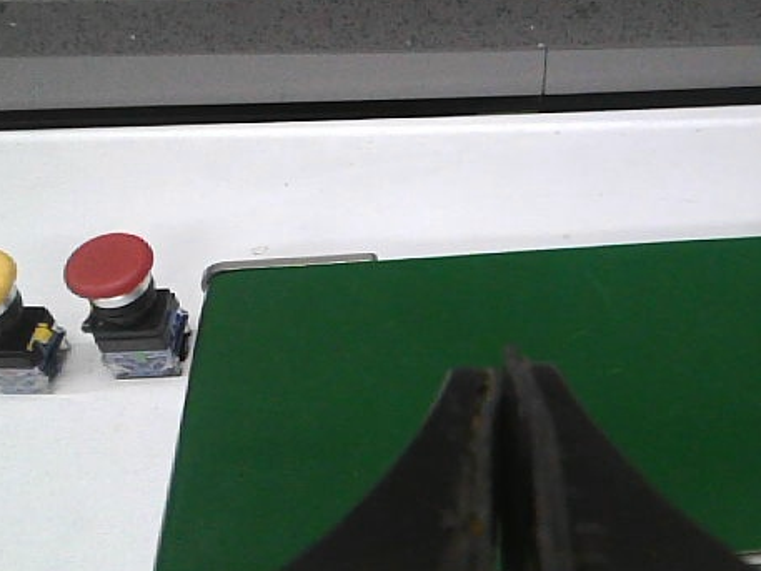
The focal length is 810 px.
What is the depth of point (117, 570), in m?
0.349
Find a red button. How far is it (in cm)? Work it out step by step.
Location: (109, 265)
Endpoints: (65, 266), (150, 266)
Size in the image = 150 - 65 = 85 px
True size: about 3.7 cm
Depth = focal length * true size / size in the image = 810 * 3.7 / 85 = 35.3 cm
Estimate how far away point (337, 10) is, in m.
0.494
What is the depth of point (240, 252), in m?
0.476
